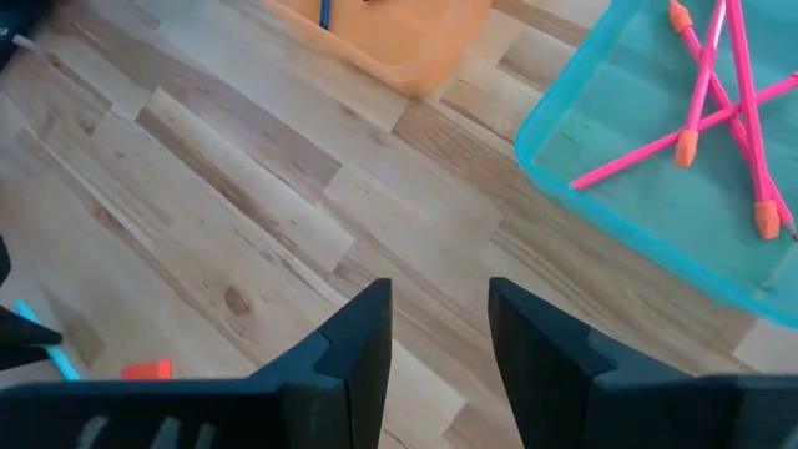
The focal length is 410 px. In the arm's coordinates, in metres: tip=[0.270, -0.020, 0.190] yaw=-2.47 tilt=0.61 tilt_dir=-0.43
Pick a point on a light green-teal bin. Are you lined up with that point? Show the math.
Light green-teal bin: pixel (586, 187)
Going straight down, the gripper lands at: (504, 296)
Gap right in the picture ≈ 0.061 m
Gap up in the picture ≈ 0.079 m
Picture right, in the arm's axes = (cos(yaw), sin(yaw)) = (cos(-2.47), sin(-2.47)) = (-0.783, -0.622)
Picture up, in the arm's axes = (-sin(yaw), cos(yaw)) = (0.622, -0.783)
Move = gap right × picture right + gap up × picture up = 0.061 × (-0.783, -0.622) + 0.079 × (0.622, -0.783) = (0.001, -0.100) m
New position = tip + move = (0.270, -0.020) + (0.001, -0.100) = (0.271, -0.120) m
Distance to move = √(0.001² + (-0.100)²) = 0.100 m
Lined up (within 0.02 m)? 0.100 ≥ 0.02, so no
